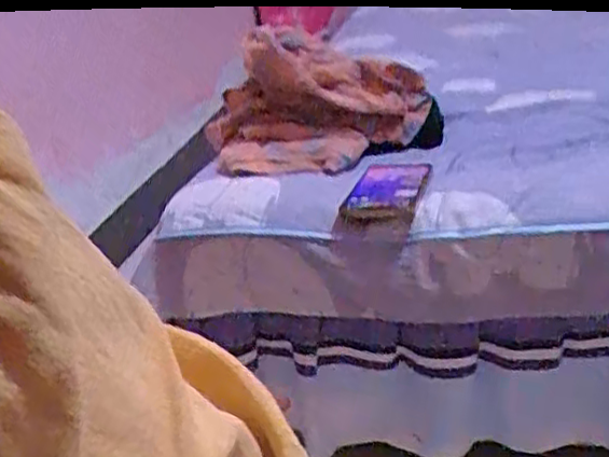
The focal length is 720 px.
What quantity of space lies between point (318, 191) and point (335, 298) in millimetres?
125

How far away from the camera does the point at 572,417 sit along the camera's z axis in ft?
2.58

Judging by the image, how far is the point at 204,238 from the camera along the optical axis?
79.4 cm

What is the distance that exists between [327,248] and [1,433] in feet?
1.94

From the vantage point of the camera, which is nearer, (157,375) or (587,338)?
(157,375)

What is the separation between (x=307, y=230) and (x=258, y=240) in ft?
0.19

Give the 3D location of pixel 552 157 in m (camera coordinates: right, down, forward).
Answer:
(0.279, -0.079, 0.812)

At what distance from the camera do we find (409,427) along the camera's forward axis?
0.82m

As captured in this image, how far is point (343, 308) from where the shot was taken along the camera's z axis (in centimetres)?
77.8

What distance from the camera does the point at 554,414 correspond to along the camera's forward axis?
0.79m

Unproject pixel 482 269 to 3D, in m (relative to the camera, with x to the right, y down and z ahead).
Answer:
(0.174, 0.041, 0.708)

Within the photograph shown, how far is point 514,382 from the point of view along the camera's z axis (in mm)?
773

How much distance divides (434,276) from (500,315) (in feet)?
0.26

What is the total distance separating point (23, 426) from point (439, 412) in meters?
0.68

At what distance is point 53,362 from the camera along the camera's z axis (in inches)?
7.02

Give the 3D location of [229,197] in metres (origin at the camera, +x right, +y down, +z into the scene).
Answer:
(-0.084, -0.034, 0.809)

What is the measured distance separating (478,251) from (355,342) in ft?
0.59

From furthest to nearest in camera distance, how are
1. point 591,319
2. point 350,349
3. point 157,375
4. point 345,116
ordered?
point 345,116
point 350,349
point 591,319
point 157,375

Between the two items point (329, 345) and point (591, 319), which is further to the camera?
point (329, 345)

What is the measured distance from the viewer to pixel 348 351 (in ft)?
2.62

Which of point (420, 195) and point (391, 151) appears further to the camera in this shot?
point (391, 151)

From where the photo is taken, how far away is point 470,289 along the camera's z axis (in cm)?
71.9

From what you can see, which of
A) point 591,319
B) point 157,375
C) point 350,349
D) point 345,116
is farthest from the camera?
point 345,116
